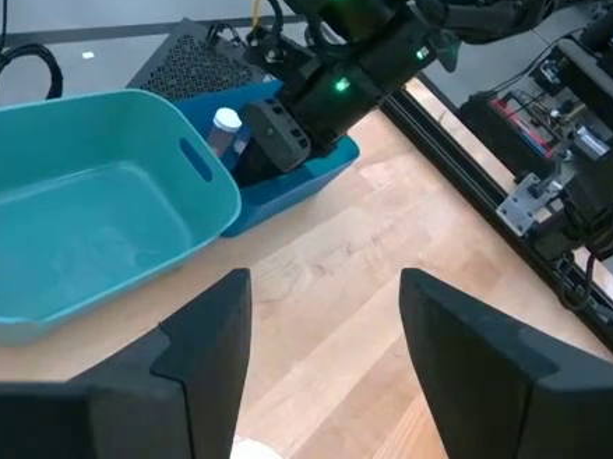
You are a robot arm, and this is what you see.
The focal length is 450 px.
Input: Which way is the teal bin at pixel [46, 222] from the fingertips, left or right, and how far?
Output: 20.0 centimeters to the left
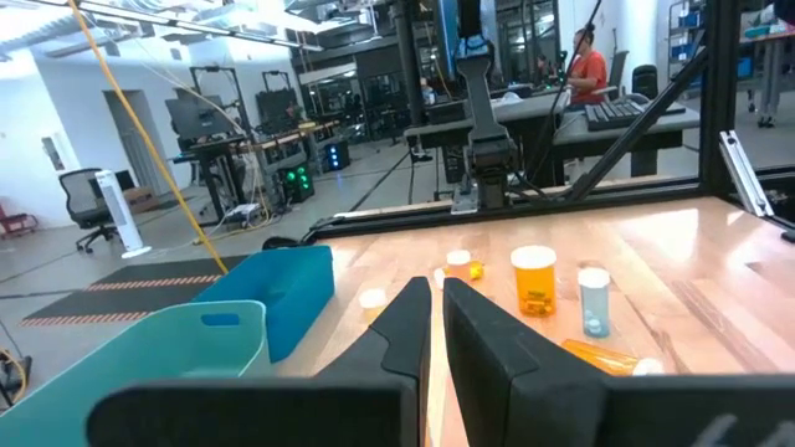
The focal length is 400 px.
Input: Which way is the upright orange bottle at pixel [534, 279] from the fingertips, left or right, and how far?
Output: 12.6 centimeters to the right
